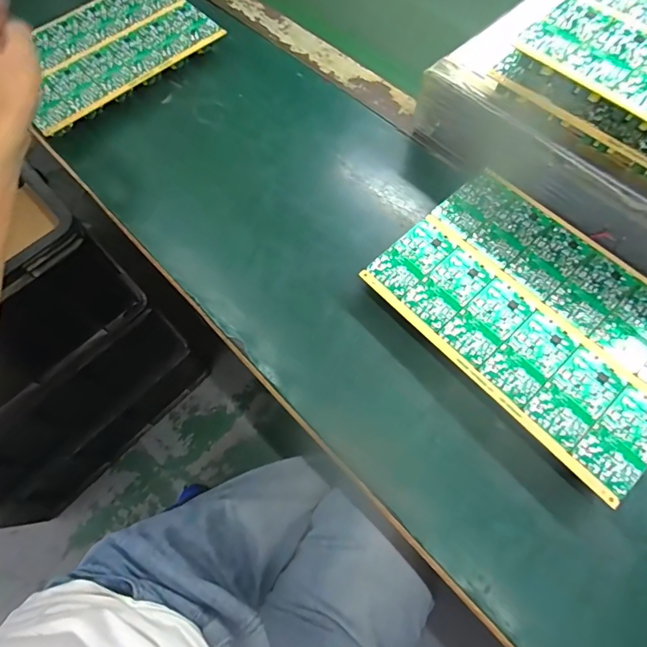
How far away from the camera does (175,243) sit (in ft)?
1.310

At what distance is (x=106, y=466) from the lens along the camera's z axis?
3.407 ft

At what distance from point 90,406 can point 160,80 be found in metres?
0.605

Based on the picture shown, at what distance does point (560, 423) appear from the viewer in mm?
309

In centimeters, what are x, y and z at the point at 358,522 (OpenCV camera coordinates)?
(3.5, 20.0, 42.5)

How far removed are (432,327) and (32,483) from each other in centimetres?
87.2

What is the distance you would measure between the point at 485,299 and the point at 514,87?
0.174 m

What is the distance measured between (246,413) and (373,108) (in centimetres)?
84.6

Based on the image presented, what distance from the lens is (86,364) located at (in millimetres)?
673

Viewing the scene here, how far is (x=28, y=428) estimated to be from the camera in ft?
2.208

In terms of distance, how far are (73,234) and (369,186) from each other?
1.182 feet

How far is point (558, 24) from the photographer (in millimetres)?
315

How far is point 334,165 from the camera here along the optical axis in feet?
1.395

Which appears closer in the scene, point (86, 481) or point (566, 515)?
point (566, 515)

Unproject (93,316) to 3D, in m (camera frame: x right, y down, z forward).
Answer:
(-0.406, -0.013, 0.698)

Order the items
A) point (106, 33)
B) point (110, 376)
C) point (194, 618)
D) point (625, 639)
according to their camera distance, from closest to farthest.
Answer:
point (625, 639) → point (194, 618) → point (106, 33) → point (110, 376)

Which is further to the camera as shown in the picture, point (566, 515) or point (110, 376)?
point (110, 376)

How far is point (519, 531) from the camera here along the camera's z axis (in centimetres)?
30.7

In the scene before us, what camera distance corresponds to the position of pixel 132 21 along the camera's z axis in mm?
495

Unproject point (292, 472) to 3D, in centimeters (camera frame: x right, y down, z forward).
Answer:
(-4.0, 18.7, 52.4)

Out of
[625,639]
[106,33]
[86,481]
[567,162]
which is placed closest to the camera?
[625,639]

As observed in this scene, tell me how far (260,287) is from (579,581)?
12.62 inches

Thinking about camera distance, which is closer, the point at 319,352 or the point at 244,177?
the point at 319,352
